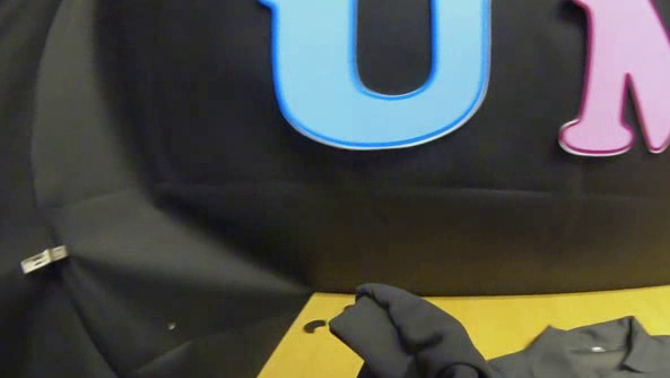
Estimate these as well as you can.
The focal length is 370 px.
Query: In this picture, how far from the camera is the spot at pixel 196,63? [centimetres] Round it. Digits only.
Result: 54
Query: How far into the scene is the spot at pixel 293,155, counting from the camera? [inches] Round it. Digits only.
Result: 22
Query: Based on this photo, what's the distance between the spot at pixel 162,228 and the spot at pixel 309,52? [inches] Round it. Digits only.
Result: 18
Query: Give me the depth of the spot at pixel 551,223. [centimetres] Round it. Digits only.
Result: 49
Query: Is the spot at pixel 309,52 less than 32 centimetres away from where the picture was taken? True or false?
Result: false
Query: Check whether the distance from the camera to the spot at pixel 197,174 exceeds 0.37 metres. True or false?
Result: true
